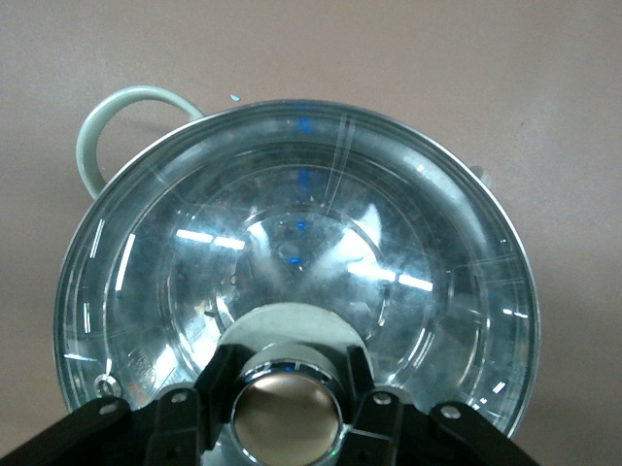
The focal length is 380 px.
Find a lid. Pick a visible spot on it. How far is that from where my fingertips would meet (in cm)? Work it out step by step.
Where the fingertips would meet: pixel (290, 379), depth ≈ 16.4 cm
Lid: pixel (429, 248), depth ≈ 23.8 cm
Forward = object depth - fingertip depth = 23.8 - 16.4 = 7.4 cm
Right of the fingertips ≈ 8.3 cm
Down from the fingertips ≈ -5.5 cm
Distance = √(forward² + right² + down²) = √(7.4² + 8.3² + (-5.5)²) = 12.4 cm
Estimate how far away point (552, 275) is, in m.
0.324
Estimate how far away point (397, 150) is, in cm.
18.8
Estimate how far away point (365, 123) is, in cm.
17.6
